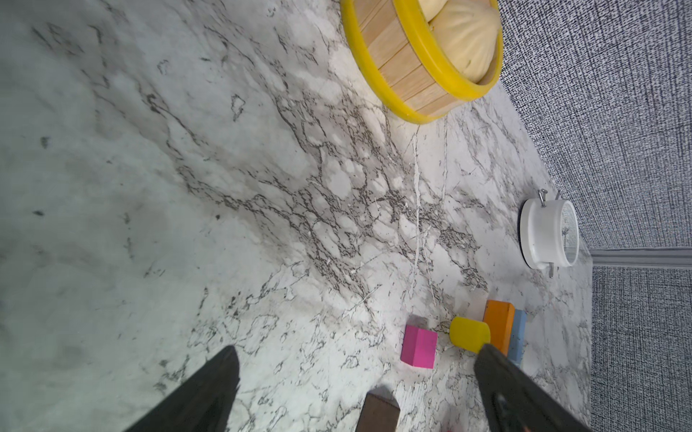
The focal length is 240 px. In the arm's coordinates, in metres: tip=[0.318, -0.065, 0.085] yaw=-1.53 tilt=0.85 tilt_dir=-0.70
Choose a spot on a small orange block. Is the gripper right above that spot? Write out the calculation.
Small orange block: pixel (498, 317)
Where the gripper would land: (278, 318)
Offset right in the picture ≈ 0.268 m
Offset up in the picture ≈ -0.035 m
Picture right, in the arm's axes = (cos(yaw), sin(yaw)) = (cos(-1.53), sin(-1.53)) = (0.041, -0.999)
Picture up, in the arm's axes = (-sin(yaw), cos(yaw)) = (0.999, 0.041)
Move = offset right × picture right + offset up × picture up = 0.268 × (0.041, -0.999) + (-0.035) × (0.999, 0.041) = (-0.024, -0.269) m
New position = tip + move = (0.318, -0.065) + (-0.024, -0.269) = (0.294, -0.334) m
Length of the move = √((-0.024)² + (-0.269)²) = 0.270 m
Lined up (within 0.02 m)? 0.270 ≥ 0.02, so no
